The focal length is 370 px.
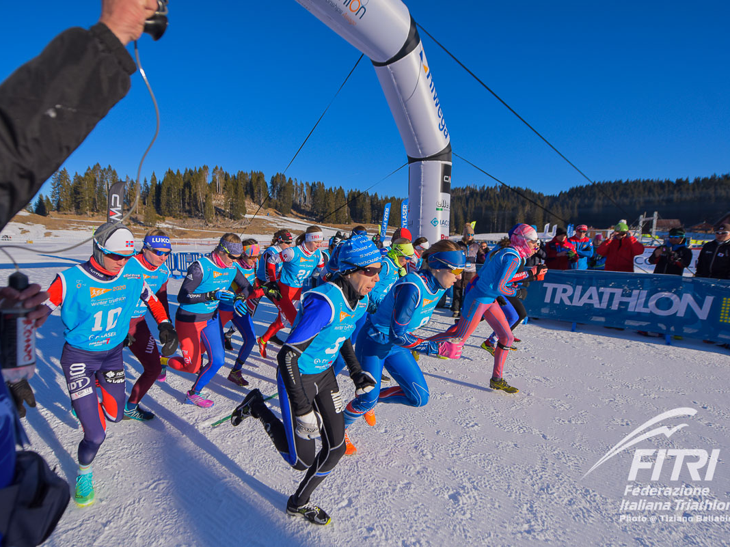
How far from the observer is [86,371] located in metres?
2.95

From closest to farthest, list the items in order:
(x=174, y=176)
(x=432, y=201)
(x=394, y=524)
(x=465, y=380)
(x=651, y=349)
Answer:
(x=394, y=524) < (x=465, y=380) < (x=651, y=349) < (x=432, y=201) < (x=174, y=176)

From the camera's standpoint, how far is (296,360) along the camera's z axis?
2625 millimetres

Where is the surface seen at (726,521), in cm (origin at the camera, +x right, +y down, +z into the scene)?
(267, 184, 284)

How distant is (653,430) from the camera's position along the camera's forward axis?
4016 millimetres

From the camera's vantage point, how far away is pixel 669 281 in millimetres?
7117

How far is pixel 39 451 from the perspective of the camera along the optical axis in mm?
3370

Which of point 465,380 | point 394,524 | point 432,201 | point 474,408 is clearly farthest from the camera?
point 432,201

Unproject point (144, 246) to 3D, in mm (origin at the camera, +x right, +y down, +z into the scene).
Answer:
(-2455, -294, 4043)

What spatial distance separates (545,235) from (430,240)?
19973mm

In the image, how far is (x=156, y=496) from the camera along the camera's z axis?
2887 millimetres

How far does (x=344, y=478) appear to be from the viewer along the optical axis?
3194 millimetres

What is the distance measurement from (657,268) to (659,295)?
1.55 metres

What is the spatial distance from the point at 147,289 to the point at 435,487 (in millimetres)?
3378

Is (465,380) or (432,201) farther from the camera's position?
(432,201)

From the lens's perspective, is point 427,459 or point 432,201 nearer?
point 427,459

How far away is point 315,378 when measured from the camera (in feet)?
9.05

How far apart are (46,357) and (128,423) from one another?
289 cm

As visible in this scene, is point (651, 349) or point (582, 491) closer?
point (582, 491)

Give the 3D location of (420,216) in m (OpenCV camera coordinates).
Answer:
(1.44, -1.50, 9.76)

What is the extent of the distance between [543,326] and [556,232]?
267 centimetres

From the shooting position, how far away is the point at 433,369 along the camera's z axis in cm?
569

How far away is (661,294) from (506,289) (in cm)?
448
